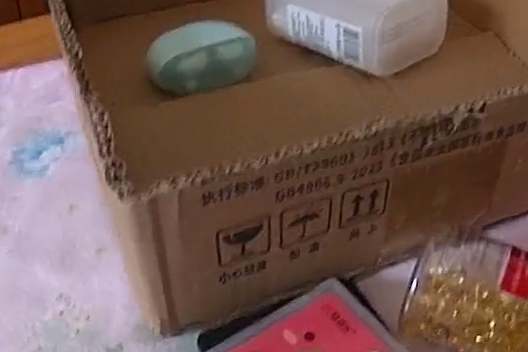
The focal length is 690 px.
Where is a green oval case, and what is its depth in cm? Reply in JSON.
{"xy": [198, 58], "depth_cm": 34.0}
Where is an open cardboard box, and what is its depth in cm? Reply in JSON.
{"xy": [383, 207], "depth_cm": 26.4}
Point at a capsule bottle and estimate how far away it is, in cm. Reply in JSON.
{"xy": [513, 318], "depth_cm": 23.6}
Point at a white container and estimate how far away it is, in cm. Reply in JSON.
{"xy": [356, 12], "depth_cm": 33.5}
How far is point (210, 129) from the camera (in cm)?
32.5
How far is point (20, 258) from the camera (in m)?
0.295
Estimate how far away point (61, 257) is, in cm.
29.7
